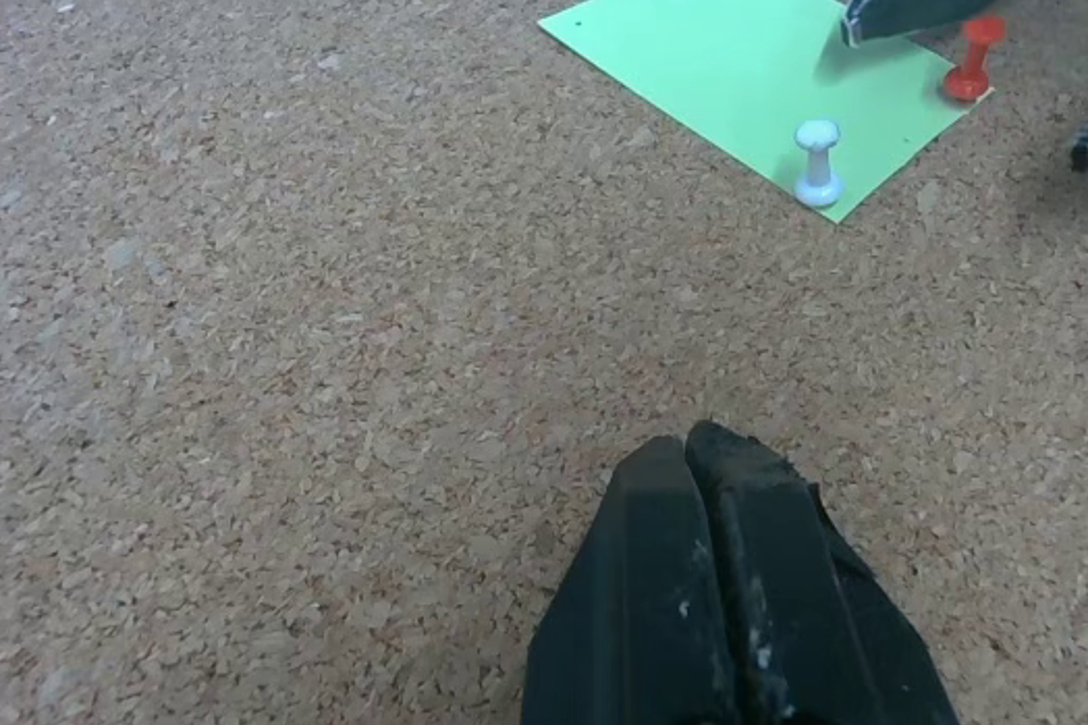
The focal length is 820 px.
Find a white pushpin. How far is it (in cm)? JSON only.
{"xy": [819, 188], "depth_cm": 13.3}
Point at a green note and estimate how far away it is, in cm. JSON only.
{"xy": [717, 38], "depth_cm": 15.9}
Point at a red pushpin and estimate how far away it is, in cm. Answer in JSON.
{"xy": [966, 79], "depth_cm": 14.5}
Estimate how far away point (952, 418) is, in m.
0.112
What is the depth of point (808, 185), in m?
0.134
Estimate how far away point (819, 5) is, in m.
0.166
